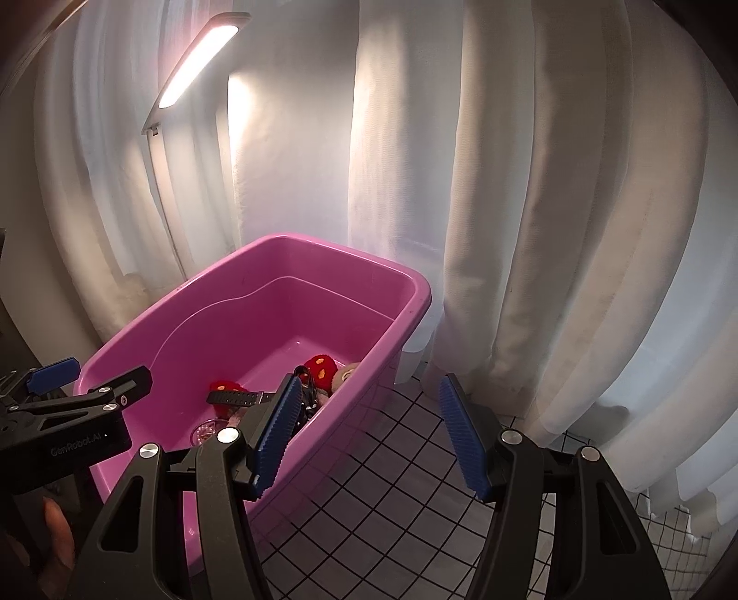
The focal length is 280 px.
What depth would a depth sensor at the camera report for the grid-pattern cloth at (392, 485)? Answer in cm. About 30.2cm.
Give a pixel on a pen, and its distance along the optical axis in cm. Not in frame.
